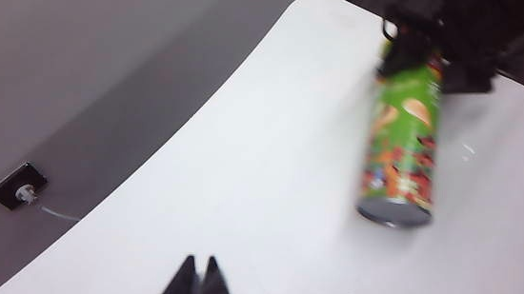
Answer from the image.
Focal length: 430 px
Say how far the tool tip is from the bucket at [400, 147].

35.7 cm

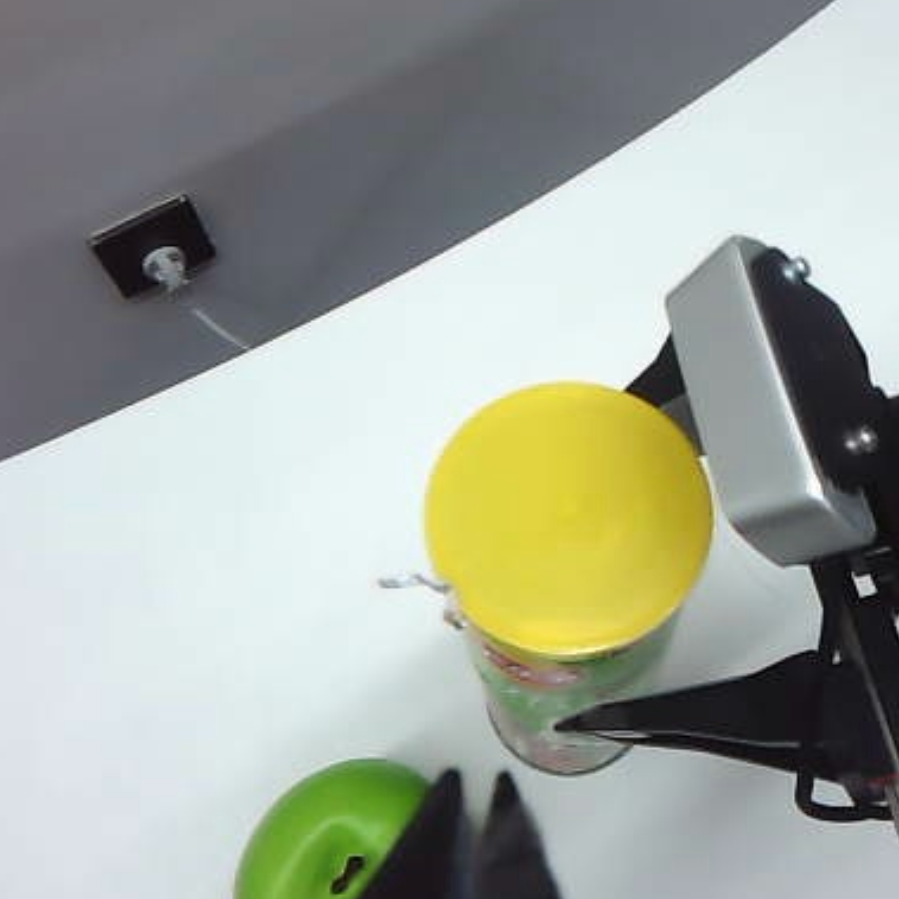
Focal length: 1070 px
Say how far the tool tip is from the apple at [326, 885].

29.3 cm

